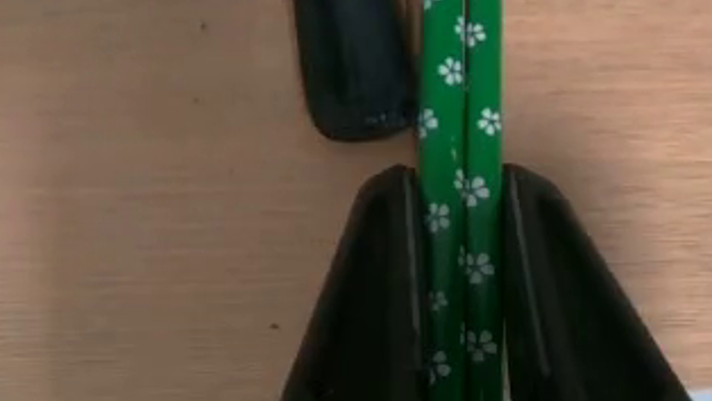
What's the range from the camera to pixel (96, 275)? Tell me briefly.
The z-distance from the camera to pixel (96, 275) is 17.0 centimeters.
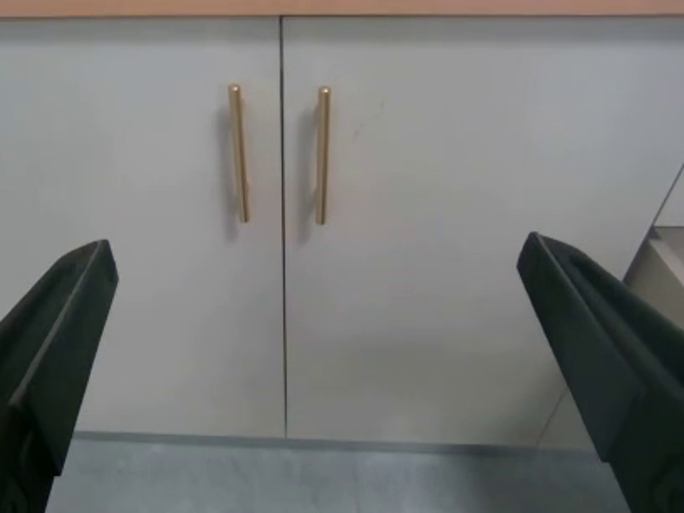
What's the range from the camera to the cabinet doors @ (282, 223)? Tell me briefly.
The z-distance from the camera to the cabinet doors @ (282, 223) is 61.1 centimeters.
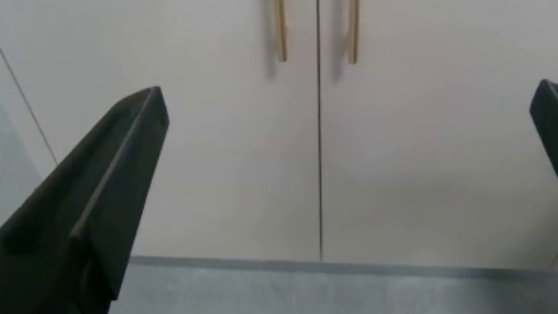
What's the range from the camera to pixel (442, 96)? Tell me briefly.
The z-distance from the camera to pixel (442, 96) is 61.0 centimeters.
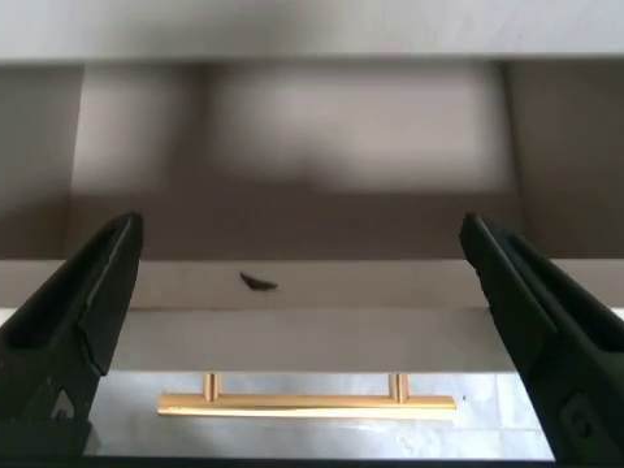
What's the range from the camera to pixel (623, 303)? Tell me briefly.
The z-distance from the camera to pixel (623, 303) is 13.0 centimeters.
